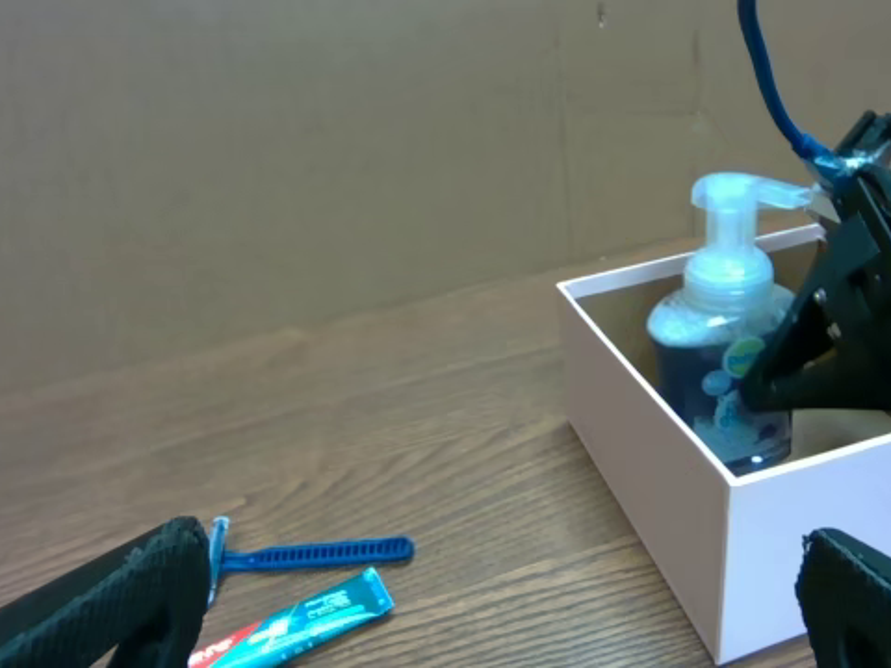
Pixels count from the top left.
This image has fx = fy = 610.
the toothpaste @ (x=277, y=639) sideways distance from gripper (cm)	10.6 to the left
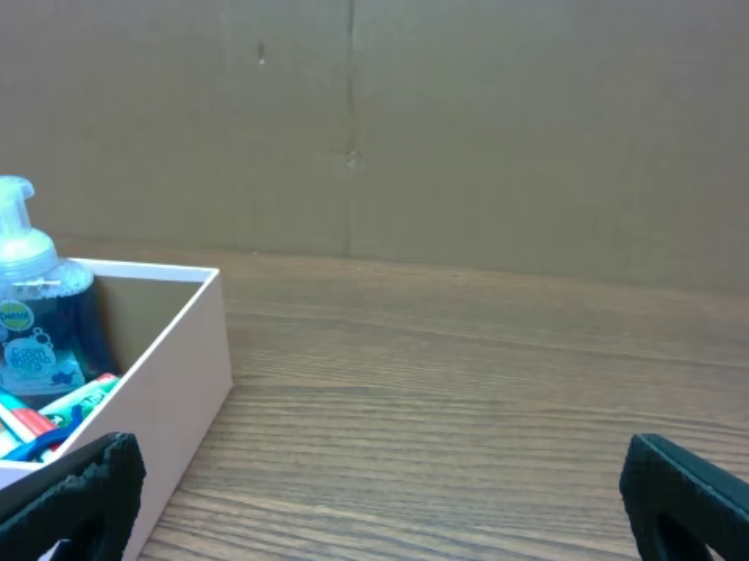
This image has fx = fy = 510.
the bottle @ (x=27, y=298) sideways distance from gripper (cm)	23.0 to the left
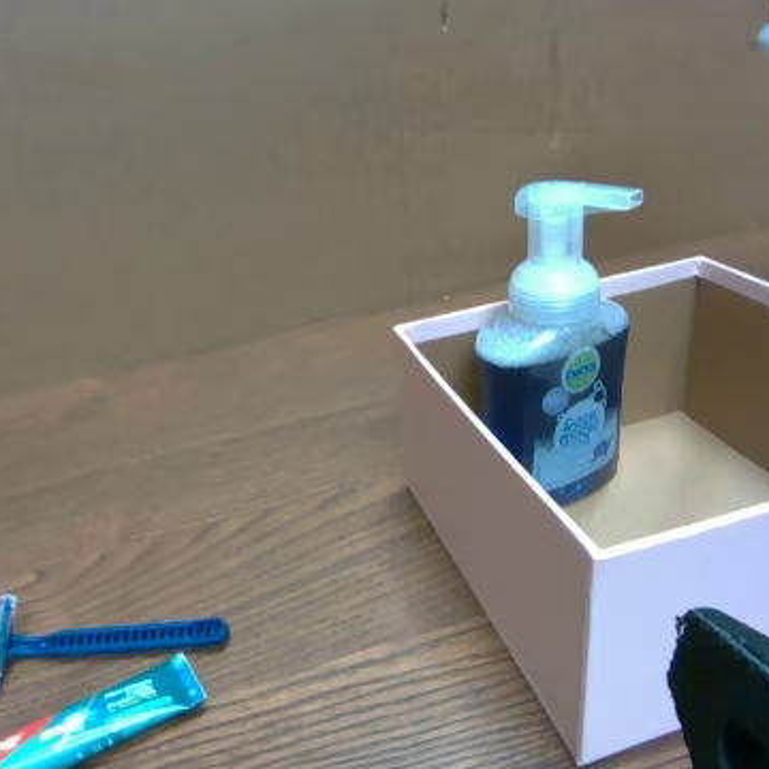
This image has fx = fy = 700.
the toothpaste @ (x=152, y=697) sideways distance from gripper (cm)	7.7 to the left
